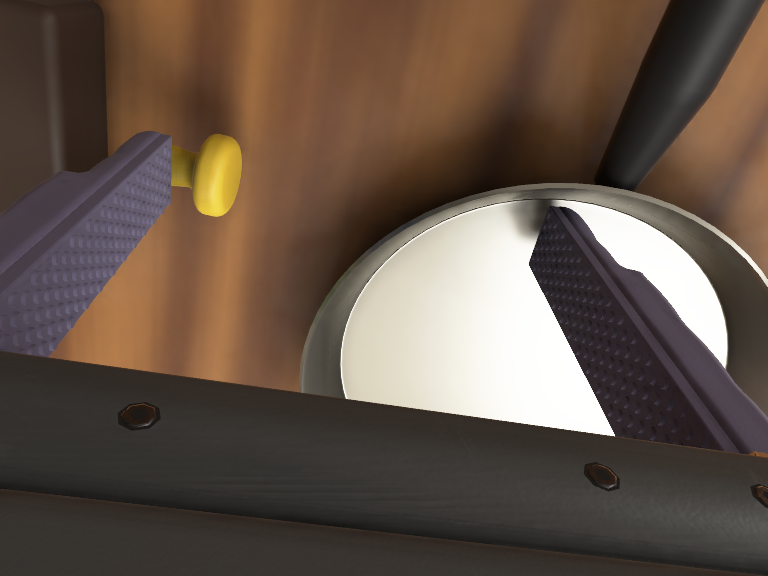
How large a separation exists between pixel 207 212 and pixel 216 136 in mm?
25

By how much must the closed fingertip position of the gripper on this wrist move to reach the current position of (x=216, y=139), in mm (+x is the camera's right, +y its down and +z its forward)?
(-48, -20, -10)

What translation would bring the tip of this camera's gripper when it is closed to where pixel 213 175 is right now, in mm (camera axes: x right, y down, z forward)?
(-47, -7, -14)

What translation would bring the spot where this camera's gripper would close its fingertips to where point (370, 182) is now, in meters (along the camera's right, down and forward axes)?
(0.003, -0.011, 0.021)

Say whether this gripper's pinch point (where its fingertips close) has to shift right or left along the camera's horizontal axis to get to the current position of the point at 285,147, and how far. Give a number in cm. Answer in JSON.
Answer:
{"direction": "left", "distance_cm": 2.9}

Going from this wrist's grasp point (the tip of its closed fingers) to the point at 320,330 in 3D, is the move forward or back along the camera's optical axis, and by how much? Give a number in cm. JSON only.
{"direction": "forward", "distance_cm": 2.5}

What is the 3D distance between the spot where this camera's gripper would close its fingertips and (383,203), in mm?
26

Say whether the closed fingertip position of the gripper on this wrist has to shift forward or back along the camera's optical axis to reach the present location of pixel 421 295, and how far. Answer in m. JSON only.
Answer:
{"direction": "forward", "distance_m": 0.036}

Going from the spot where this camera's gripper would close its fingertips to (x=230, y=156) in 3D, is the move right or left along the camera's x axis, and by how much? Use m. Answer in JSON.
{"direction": "left", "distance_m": 0.043}

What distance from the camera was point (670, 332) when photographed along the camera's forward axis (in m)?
0.139

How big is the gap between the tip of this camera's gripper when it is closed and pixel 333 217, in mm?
31

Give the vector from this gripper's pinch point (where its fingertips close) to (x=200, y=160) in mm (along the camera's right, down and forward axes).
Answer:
(-51, -12, -15)

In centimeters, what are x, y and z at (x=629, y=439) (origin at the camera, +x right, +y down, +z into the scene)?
(3.5, 2.2, 8.5)

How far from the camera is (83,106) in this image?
0.203 m

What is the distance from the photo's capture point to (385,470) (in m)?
0.071

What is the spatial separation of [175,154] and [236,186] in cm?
2.3

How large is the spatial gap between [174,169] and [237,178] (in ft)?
0.072

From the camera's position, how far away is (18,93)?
187mm

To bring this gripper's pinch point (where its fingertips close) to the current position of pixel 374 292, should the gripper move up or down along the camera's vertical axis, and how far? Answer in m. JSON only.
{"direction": "down", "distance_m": 0.031}

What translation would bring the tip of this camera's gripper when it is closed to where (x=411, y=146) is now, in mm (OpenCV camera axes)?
(18, -23, 13)
